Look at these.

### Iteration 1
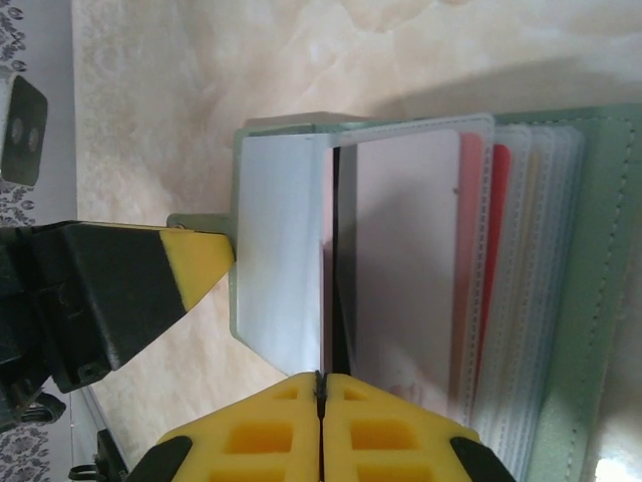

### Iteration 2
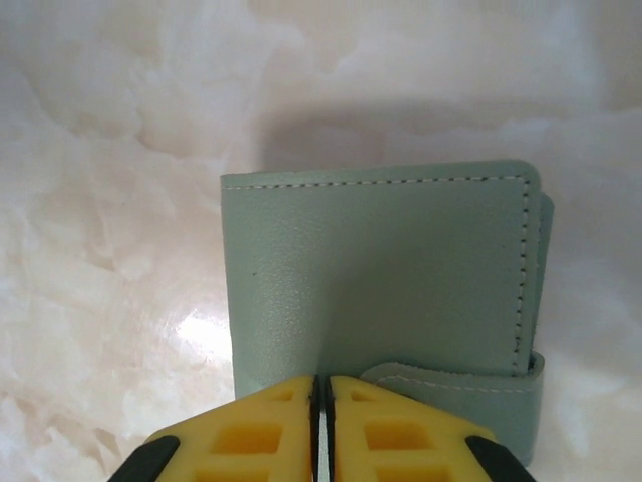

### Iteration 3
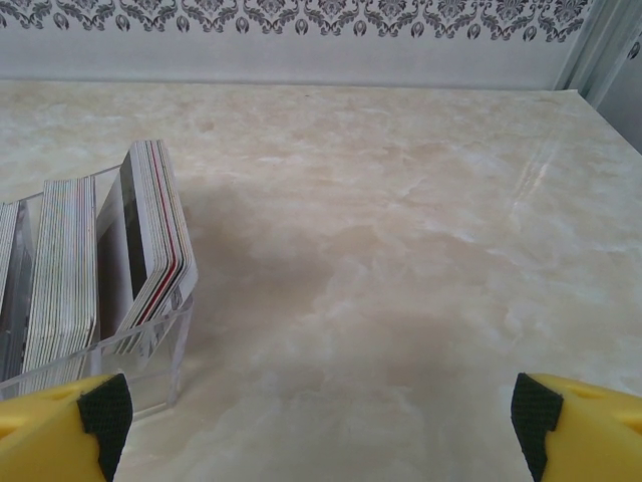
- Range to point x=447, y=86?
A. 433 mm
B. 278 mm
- A
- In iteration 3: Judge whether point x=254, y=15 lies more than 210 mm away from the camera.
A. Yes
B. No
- A
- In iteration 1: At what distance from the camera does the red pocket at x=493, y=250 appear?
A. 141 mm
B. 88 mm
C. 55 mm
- B
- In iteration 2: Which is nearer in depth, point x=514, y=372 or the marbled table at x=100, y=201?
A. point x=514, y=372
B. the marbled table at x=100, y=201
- A
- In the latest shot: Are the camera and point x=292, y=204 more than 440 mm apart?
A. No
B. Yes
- A
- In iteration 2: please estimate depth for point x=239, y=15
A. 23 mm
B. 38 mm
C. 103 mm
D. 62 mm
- C
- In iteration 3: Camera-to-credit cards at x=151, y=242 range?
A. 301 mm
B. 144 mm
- B
